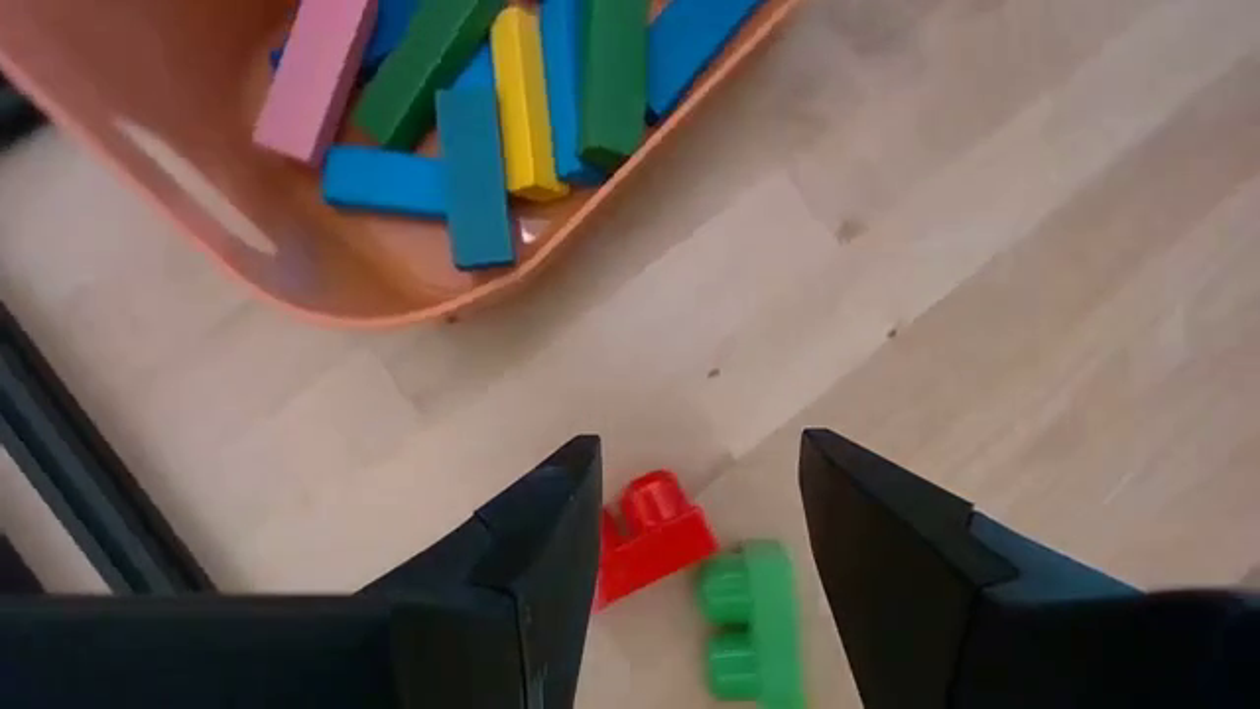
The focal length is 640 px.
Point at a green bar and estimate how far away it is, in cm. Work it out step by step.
Location: (447, 30)
Edge pixels: (399, 47), (453, 79)
Span in pixels = √((453 − 399)² + (79 − 47)²) = 63 px
Physical span ≈ 2.4 cm
Depth = focal length × physical span / span in pixels = 640 × 2.4 / 63 = 24.4 cm
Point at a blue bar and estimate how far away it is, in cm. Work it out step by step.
Location: (479, 225)
Edge pixels: (462, 89), (486, 267)
Span in pixels = √((486 − 462)² + (267 − 89)²) = 180 px
Physical span ≈ 7.2 cm
Depth = focal length × physical span / span in pixels = 640 × 7.2 / 180 = 25.6 cm
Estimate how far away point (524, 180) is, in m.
0.254
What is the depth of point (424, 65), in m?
0.254
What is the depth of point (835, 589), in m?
0.091
